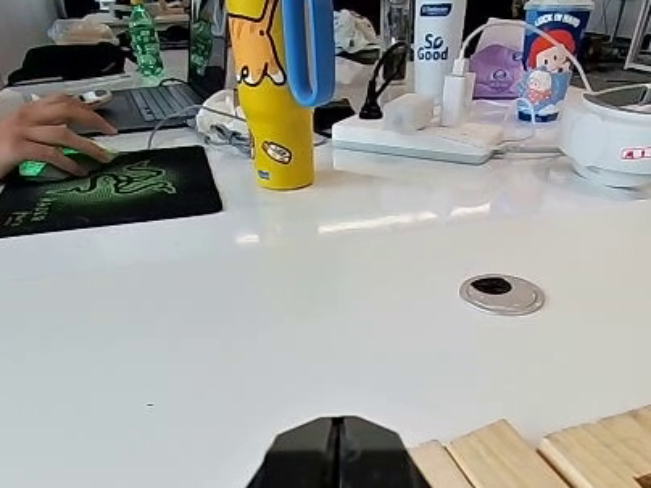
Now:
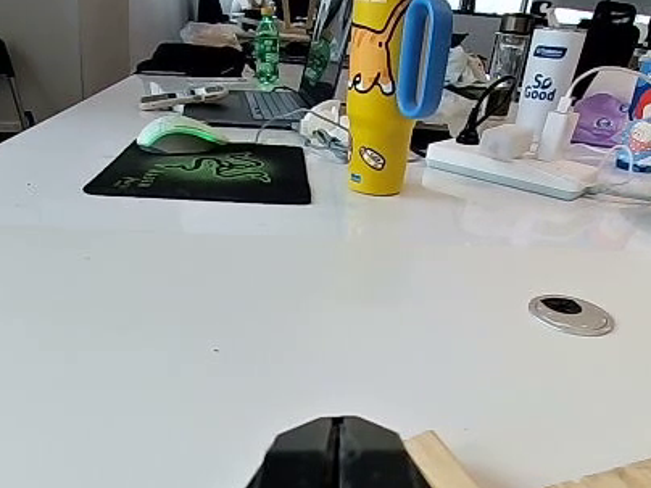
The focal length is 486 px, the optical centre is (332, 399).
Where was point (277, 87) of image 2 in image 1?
[164, 80]
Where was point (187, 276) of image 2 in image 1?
[103, 321]
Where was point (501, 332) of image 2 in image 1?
[439, 326]
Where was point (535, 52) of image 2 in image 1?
[421, 11]
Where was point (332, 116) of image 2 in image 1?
[228, 108]
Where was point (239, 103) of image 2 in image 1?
[126, 105]
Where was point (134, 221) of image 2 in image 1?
[33, 265]
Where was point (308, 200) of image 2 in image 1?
[219, 206]
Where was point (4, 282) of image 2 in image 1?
out of view
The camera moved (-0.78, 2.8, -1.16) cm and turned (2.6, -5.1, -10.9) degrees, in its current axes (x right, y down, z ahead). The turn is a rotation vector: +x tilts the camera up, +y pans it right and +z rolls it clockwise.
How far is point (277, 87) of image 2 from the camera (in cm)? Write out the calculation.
Match in image 1: (164, 80)
Lens distortion: small
Corrected for the turn = (164, 80) rotated by (-2.6, 5.1, 10.9) degrees = (272, 96)
Parallax in y = 96 − 87 = 9 px, too small to triangulate
Estimated depth ≈ 116.0 cm
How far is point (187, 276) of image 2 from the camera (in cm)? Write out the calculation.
Match in image 1: (103, 321)
Lens distortion: small
Corrected for the turn = (103, 321) rotated by (-2.6, 5.1, 10.9) degrees = (171, 310)
Parallax in y = 310 − 276 = 34 px
Pixels from centre = 310 − 399 = -89 px
Depth = (focal length × move down − pixels from centre × move ahead) / parallax = (486 × 2.8 − (-89) × (-1.16)) / 34 = (1360.8 − 103.24) / 34 = 1257.56 / 34 = 37.0 cm
